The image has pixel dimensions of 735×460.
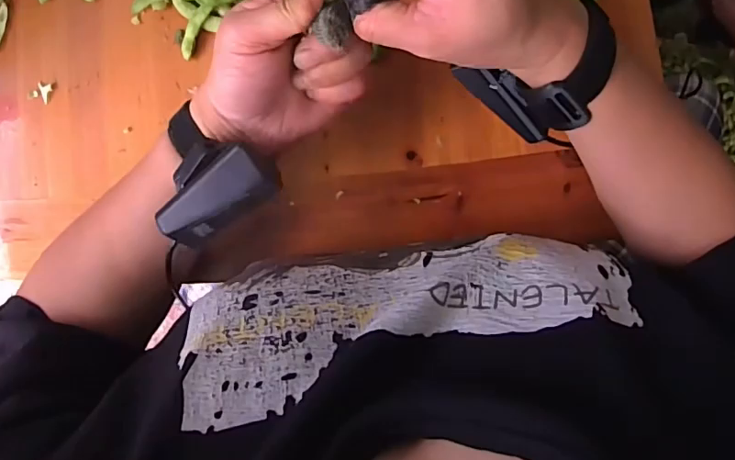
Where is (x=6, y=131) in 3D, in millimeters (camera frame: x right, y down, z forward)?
(-293, -68, 387)

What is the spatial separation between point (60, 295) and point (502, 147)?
308 mm

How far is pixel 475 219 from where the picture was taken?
39.1 centimetres

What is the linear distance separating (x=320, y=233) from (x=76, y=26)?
0.248m

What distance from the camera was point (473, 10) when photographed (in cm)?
22.7

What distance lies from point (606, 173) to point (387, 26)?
6.52 inches

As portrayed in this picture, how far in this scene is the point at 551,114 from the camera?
283mm

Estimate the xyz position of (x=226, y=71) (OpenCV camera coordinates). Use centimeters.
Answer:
(-7.3, -8.1, 27.6)

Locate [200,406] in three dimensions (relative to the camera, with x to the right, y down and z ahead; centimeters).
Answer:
(-7.2, 8.3, 24.0)

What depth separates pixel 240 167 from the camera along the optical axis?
281 mm

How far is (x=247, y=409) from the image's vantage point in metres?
0.243

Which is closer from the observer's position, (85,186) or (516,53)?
(516,53)

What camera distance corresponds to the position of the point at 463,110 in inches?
14.98

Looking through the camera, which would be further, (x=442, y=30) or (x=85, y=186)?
(x=85, y=186)

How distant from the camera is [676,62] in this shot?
0.907m

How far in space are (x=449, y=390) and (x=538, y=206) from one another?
19.5 centimetres

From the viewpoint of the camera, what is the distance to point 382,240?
0.391 metres

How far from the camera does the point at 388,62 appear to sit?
376mm

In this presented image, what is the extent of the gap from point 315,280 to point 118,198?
138 millimetres

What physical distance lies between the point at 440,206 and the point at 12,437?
11.85 inches
